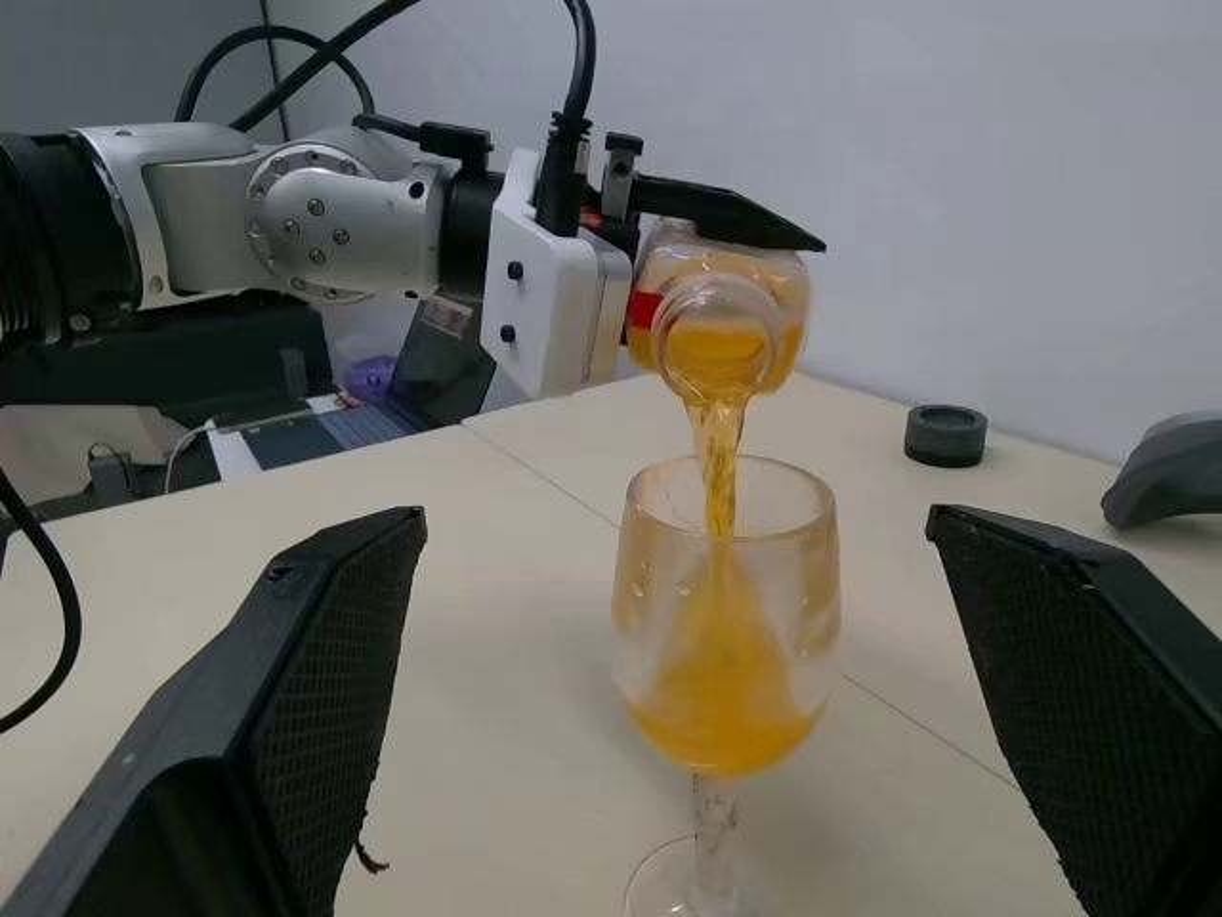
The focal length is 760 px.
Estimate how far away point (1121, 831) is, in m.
0.066
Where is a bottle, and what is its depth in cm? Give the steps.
Location: (718, 310)
Edge pixels: (633, 298), (800, 345)
Apparent size = sqrt((800 - 633)**2 + (345 - 298)**2) = 173 px
Real size ~ 5.3 cm
Distance = focal length * real size / apparent size = 760 * 5.3 / 173 = 23.3 cm
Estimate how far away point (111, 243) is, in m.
0.241
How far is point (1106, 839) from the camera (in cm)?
6.8
